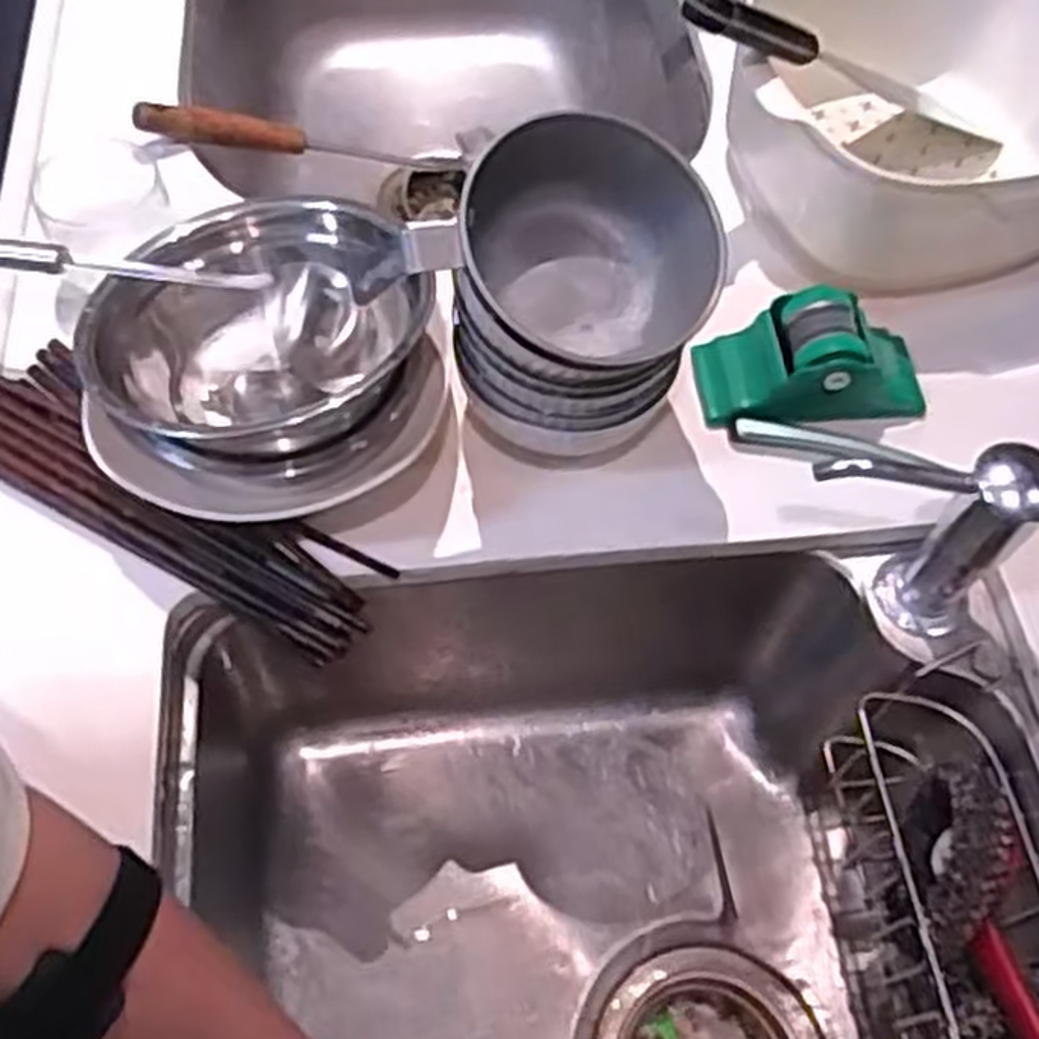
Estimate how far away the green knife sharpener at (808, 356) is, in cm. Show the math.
Opposite edges: (691, 362), (911, 358)
Physical span ≈ 12.2 cm
Apparent span = √((911 - 691)² + (362 - 358)²) = 220 px
Focal length ≈ 1080 px
Distance = focal length × physical span / apparent span = 1080 × 12.2 / 220 = 59.9 cm
